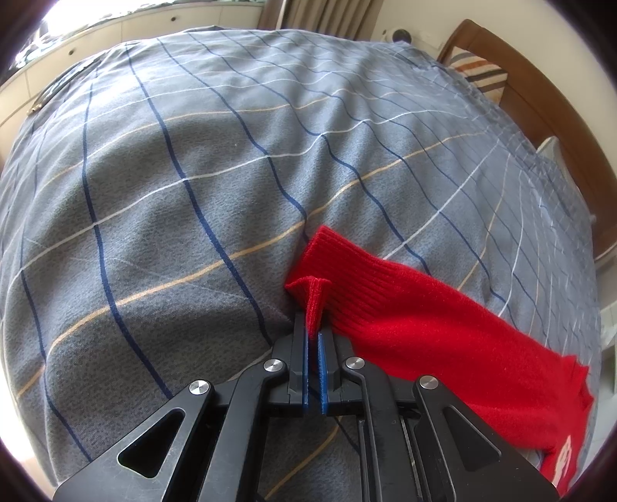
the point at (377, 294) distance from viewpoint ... 10.4 cm
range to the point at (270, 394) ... 6.4 cm
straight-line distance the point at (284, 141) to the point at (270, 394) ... 14.0 cm
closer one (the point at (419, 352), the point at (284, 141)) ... the point at (419, 352)
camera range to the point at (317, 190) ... 12.8 cm
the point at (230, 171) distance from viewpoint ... 11.6 cm
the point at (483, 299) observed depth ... 13.2 cm
